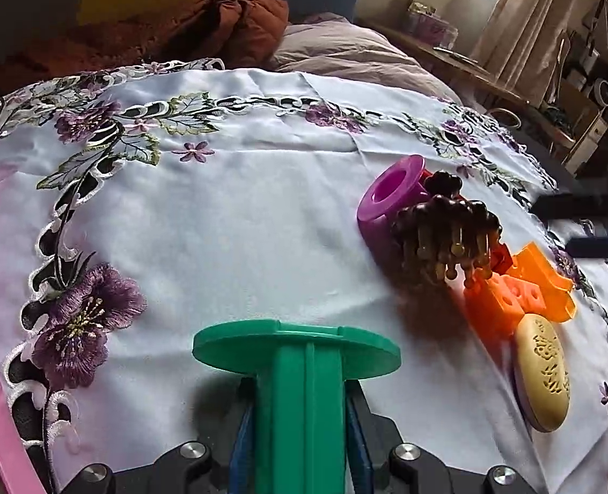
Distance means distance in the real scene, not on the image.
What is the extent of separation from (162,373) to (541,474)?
19.6 cm

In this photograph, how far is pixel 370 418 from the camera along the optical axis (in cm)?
8.6

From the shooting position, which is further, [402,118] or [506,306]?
[402,118]

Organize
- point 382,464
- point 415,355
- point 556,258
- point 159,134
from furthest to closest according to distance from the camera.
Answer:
point 556,258 > point 159,134 > point 415,355 > point 382,464

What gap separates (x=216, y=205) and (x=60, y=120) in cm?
20.5

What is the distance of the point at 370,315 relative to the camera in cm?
16.0

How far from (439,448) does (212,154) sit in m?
0.223

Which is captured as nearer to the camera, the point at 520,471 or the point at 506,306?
the point at 520,471

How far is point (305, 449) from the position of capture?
7.6cm

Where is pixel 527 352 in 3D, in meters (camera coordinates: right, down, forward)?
(0.124, 0.052, 0.144)

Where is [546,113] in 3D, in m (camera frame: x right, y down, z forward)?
(1.234, -0.754, 1.266)

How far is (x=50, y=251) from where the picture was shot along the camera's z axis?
0.468ft

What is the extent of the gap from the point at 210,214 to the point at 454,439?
0.562ft

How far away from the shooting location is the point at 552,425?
0.380 ft

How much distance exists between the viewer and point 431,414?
12.8 centimetres

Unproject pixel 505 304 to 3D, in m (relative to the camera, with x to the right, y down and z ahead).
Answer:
(0.114, 0.028, 0.159)

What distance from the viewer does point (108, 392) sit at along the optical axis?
3.95 inches

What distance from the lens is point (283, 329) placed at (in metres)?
0.097

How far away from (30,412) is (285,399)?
11.2 cm

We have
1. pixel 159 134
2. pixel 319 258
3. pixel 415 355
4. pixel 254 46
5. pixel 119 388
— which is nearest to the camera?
pixel 119 388

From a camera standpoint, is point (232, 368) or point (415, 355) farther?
point (415, 355)

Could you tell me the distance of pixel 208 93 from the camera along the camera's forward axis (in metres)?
0.298

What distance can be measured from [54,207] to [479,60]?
5.777 ft
